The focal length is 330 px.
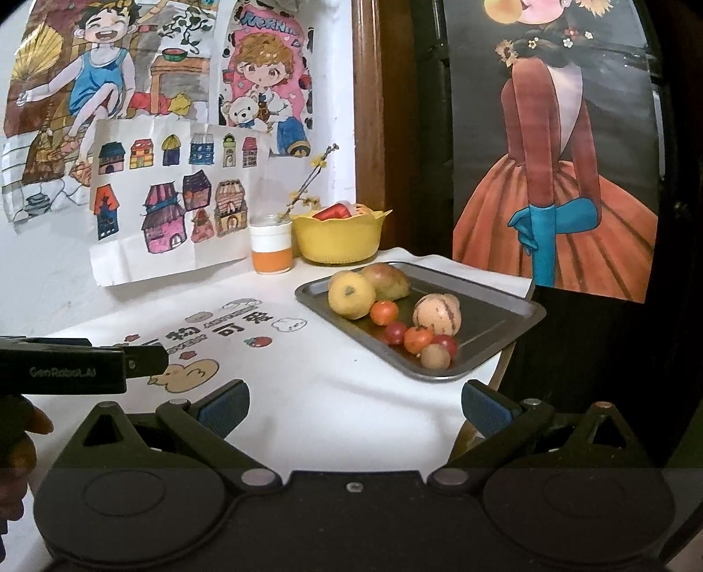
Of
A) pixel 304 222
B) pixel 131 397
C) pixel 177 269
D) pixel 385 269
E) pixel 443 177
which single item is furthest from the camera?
pixel 443 177

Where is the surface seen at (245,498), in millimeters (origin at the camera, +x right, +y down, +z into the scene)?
(-19, 35, 48)

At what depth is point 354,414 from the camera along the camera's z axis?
9.18 inches

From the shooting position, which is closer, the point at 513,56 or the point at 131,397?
the point at 131,397

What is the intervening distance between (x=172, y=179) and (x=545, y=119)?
0.876 m

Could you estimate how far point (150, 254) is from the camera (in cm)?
45.4

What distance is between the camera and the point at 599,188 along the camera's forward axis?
0.641 m

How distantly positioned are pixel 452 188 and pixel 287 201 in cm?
47.1

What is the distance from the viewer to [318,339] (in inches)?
13.87

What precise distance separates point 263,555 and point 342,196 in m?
0.837

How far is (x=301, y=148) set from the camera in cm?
69.4

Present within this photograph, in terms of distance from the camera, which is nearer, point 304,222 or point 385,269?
point 385,269

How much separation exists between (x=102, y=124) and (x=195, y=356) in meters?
0.379

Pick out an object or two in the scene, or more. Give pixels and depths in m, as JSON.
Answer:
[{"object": "metal tray", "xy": [514, 308], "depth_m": 0.377}, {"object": "striped melon", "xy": [438, 313], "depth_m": 0.325}, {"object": "brownish pear", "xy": [389, 280], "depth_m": 0.423}, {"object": "yellow apple", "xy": [351, 293], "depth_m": 0.367}, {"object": "yellow bowl", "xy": [335, 239], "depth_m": 0.614}, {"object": "poster", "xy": [553, 175], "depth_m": 0.701}]

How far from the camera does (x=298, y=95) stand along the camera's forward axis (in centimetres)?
64.2

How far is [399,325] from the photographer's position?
337mm

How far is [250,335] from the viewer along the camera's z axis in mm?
366

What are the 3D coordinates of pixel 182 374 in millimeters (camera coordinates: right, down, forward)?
(-164, 68, 278)
